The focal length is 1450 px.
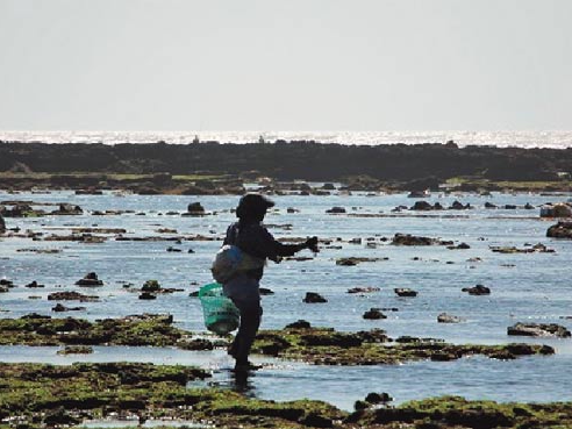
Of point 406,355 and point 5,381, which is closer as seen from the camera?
point 5,381

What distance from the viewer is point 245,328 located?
1215 inches

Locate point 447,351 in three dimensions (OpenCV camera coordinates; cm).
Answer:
(388, 330, 3495)

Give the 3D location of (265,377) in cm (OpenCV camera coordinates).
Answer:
(-42, 338, 3006)

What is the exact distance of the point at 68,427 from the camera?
78.0 feet

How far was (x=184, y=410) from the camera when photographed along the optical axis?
2566 centimetres

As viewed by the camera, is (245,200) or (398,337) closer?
(245,200)

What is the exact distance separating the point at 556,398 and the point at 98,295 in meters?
26.8

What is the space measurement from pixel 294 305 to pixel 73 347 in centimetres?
1543

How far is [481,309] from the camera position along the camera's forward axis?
48784 mm

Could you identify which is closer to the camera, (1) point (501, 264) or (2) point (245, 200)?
(2) point (245, 200)

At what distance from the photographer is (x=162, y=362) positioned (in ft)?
107

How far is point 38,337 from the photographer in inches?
1464

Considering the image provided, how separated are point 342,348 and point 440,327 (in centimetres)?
746

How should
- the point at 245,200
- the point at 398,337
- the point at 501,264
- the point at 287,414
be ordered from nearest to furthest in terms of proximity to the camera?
1. the point at 287,414
2. the point at 245,200
3. the point at 398,337
4. the point at 501,264

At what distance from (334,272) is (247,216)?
36.2m

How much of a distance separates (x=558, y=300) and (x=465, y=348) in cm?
1839

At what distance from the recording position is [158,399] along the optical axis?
26.6m

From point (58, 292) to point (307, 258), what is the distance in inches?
1097

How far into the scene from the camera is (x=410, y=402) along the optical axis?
1023 inches

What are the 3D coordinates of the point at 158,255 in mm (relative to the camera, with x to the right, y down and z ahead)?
(-6836, 2185, 77750)

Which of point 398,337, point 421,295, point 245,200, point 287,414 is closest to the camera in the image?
point 287,414

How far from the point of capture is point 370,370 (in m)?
31.8
